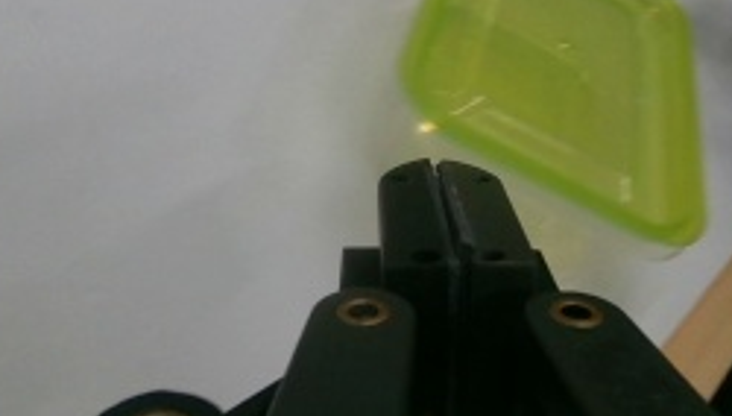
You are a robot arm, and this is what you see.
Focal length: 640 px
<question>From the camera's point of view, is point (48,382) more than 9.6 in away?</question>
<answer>No.</answer>
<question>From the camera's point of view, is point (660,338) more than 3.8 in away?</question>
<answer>Yes.</answer>
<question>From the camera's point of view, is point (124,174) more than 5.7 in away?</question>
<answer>Yes.</answer>
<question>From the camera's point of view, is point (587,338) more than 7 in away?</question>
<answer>No.</answer>
